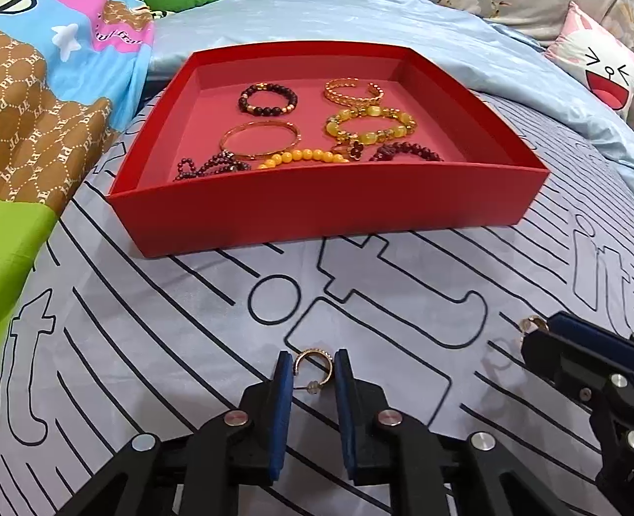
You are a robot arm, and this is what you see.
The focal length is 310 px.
Comparing the spot at (222, 342) with the spot at (309, 440), the object at greater depth is the spot at (222, 342).
The estimated distance from the spot at (309, 440) to the spot at (479, 151) is 9 inches.
Depth-wise, the spot at (479, 151) exceeds the spot at (60, 375) by 4 inches.
Between the spot at (479, 97) and the spot at (211, 357), the one closer to the camera is the spot at (211, 357).
A straight line from the spot at (309, 377) to the spot at (60, 375) would be 5 inches long.
